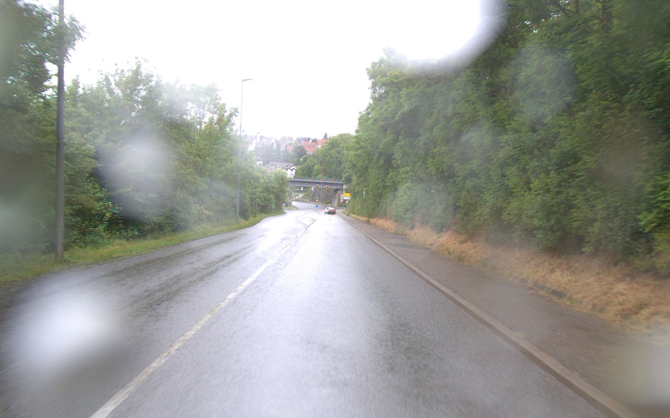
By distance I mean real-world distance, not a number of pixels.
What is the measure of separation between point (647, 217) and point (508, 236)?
319 inches

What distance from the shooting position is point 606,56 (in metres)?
10.6

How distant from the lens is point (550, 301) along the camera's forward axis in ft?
35.4

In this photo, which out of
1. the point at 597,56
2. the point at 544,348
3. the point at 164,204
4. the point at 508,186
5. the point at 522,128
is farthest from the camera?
the point at 164,204

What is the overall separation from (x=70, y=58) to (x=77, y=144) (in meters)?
7.91

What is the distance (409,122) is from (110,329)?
30.7 metres

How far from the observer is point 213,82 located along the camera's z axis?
1554 inches

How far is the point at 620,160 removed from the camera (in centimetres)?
1112

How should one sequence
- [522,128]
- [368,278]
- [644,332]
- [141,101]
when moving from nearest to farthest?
[644,332] → [368,278] → [522,128] → [141,101]

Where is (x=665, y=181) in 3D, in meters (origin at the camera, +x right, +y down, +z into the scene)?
(5.29, -0.42, 9.51)

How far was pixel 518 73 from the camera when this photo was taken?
1734 cm

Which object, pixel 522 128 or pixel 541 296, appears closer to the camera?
pixel 541 296

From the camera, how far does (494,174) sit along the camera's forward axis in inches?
763

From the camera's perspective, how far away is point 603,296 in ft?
33.1

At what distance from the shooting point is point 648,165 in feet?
32.3

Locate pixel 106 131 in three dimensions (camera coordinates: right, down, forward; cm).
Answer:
(-816, -263, 2154)

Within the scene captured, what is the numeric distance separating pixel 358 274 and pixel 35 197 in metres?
8.39

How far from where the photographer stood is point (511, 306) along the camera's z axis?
9.38 meters

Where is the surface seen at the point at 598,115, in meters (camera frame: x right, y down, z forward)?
(5.26, -1.78, 11.91)

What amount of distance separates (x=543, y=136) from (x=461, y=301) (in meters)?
6.32

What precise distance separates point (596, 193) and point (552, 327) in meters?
5.33

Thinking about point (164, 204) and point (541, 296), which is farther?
point (164, 204)

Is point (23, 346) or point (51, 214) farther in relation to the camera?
point (51, 214)
